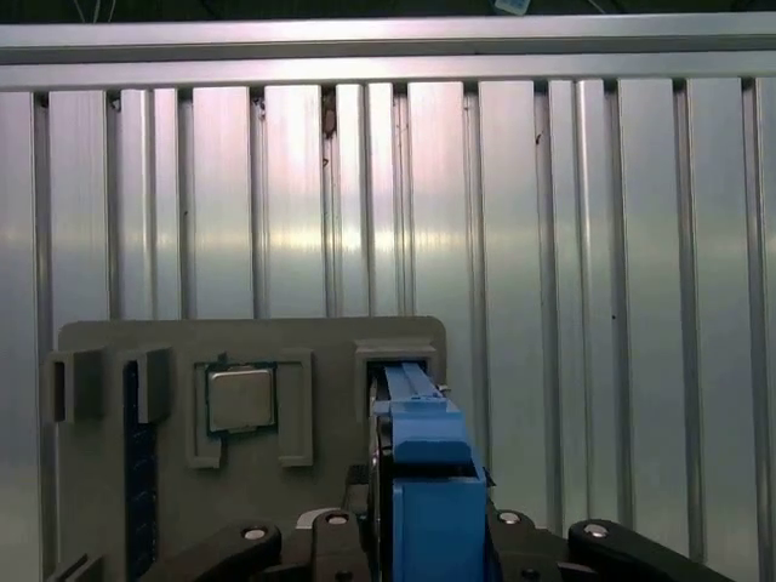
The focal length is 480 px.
1. If a cursor that belongs on the blue carrier sat on the processor chip at [239, 397] instead, which way would it be off, right or left?
left
2. Using a heat-style depth colormap where near is light and far is dark, would the blue carrier or the processor chip at [239, 397] be the darker patch? Answer the processor chip at [239, 397] or the blue carrier.
the processor chip
3. Which would a lidar pulse from the camera bounce back from later: the blue carrier or the processor chip at [239, 397]?
the processor chip
4. Turned a quarter turn counterclockwise, would the blue carrier sit above the processor chip at [239, 397] in the picture?
yes
